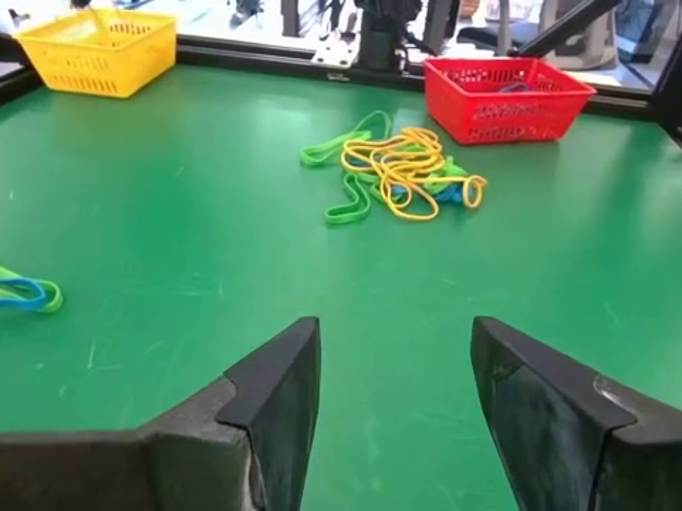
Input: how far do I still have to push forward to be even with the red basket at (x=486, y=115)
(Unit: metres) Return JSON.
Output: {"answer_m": 0.369}
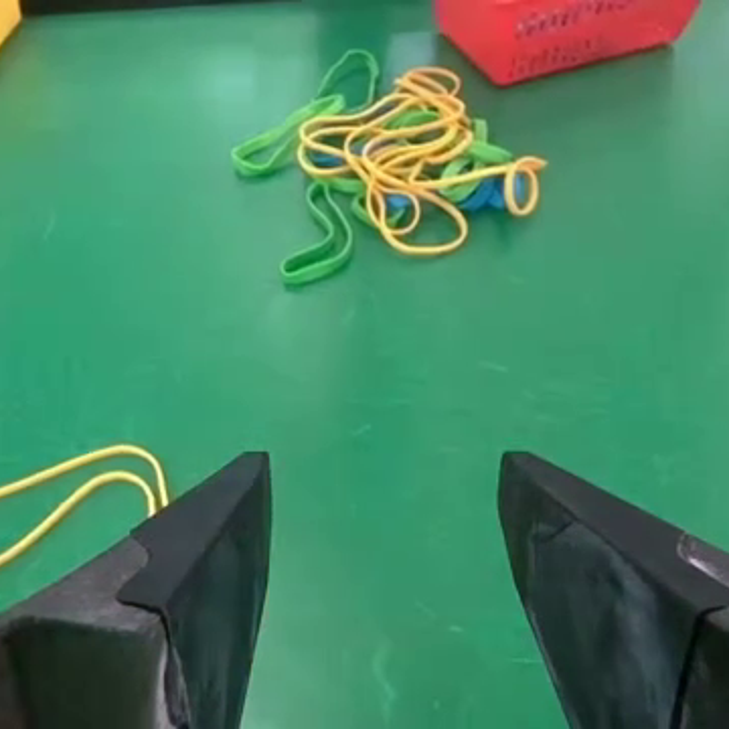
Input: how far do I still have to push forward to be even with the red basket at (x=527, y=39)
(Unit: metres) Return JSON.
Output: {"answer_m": 0.313}
